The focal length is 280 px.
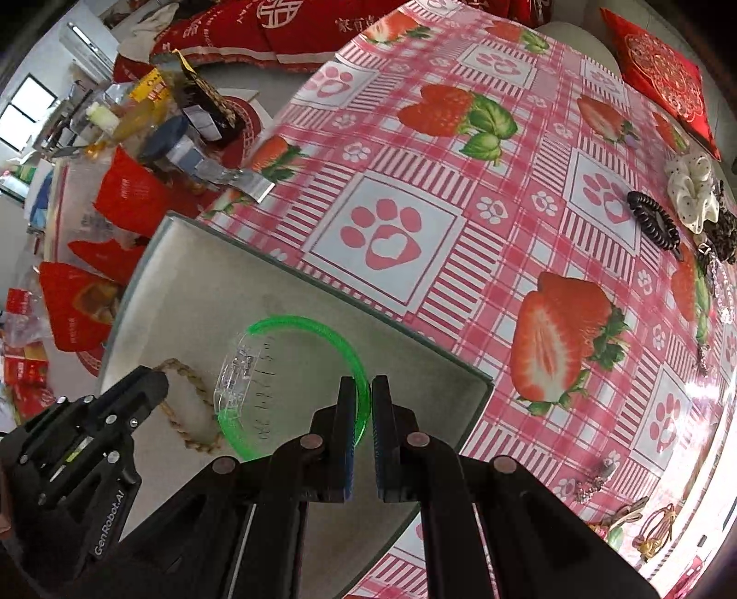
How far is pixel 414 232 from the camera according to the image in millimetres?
154

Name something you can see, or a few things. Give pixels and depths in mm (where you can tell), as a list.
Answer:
- pink strawberry-and-paw tablecloth [461,161]: 158 mm
- translucent green bangle [323,329]

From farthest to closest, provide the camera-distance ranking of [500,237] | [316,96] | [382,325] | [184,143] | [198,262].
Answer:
1. [184,143]
2. [316,96]
3. [198,262]
4. [500,237]
5. [382,325]

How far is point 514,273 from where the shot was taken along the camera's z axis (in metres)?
0.141

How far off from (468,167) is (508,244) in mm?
59

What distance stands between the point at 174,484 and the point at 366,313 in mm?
186

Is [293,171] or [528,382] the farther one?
[293,171]

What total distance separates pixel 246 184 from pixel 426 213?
0.418ft

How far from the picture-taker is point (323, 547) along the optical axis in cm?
12.5

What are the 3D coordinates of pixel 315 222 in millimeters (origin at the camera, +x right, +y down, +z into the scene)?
(-28, -57, 167)

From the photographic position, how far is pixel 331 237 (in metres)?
0.162

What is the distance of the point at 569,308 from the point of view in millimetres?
132

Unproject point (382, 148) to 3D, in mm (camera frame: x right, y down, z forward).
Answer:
(14, -114, 170)

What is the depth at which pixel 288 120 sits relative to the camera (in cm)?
19.4

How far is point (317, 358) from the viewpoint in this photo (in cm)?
14.3

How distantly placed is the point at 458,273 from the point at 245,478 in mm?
136

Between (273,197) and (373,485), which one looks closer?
(373,485)

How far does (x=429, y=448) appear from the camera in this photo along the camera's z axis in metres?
0.066
